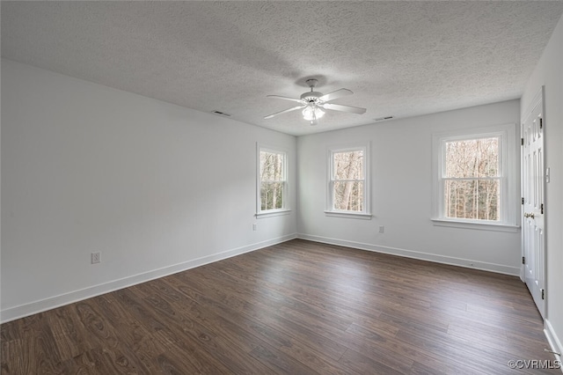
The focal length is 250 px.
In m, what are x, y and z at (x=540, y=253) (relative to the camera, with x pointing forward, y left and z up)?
(2.52, -2.57, -0.65)

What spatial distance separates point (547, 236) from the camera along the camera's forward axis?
7.18 feet

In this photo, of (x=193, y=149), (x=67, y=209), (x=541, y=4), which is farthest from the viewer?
(x=193, y=149)

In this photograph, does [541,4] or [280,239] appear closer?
[541,4]

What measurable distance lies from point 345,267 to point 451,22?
10.6 ft

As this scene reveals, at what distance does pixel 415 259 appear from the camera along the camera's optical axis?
4.38 meters

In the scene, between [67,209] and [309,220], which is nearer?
[67,209]

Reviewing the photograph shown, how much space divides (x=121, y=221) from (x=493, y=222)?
17.1 ft

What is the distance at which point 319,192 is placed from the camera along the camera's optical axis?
569 centimetres

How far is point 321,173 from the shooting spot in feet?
18.6

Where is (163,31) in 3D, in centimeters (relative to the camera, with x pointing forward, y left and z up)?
(202, 94, 124)

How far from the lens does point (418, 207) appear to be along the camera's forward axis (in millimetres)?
4410

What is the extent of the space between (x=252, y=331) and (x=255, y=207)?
2.97 m

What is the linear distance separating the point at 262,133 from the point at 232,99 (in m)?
1.69

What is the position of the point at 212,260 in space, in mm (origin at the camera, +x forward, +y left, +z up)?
(4254, 1155, -1214)

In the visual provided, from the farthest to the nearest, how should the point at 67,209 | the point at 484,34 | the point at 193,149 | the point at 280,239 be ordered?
the point at 280,239 > the point at 193,149 > the point at 67,209 > the point at 484,34

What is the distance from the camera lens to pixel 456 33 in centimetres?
204

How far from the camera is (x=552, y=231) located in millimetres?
2055

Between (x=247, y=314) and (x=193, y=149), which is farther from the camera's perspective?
(x=193, y=149)

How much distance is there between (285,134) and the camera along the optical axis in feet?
18.9

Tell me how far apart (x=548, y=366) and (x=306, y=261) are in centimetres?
289

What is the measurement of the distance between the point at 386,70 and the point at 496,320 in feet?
8.76

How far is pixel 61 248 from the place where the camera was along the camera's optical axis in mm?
2768
